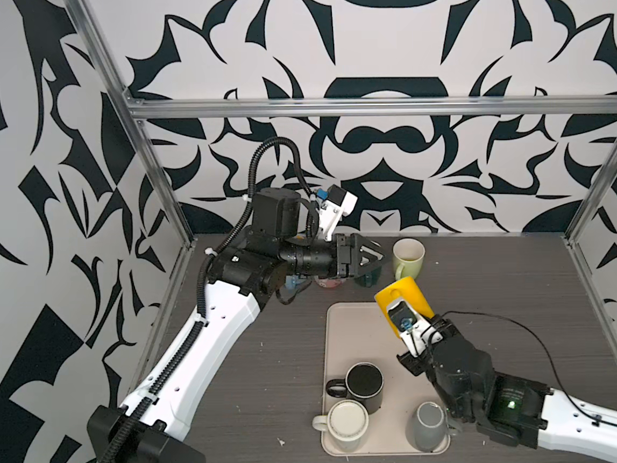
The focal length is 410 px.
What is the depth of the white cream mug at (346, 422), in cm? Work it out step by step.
Real size ≈ 8.4 cm
Opposite edges: (329, 408), (363, 436)
Apparent size = sqrt((363 - 329)^2 + (436 - 408)^2) = 44 px
Distance from the camera = focal length * real size / apparent size = 410 * 8.4 / 44 = 78.3 cm
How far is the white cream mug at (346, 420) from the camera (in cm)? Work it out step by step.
Real size ≈ 9.0 cm
Opposite edges: (331, 439), (362, 402)
Apparent size = sqrt((362 - 331)^2 + (439 - 402)^2) = 48 px
Distance from the camera = focal length * real size / apparent size = 410 * 9.0 / 48 = 76.9 cm
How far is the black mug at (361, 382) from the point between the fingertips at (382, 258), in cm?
29.7
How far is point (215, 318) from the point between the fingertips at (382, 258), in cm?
30.0
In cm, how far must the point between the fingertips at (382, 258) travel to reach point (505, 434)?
32.1
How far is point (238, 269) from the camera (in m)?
0.52
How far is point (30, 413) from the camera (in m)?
0.69
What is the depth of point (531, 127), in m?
1.02
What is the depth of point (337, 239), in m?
0.60
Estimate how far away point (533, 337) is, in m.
0.58
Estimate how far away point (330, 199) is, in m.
0.64
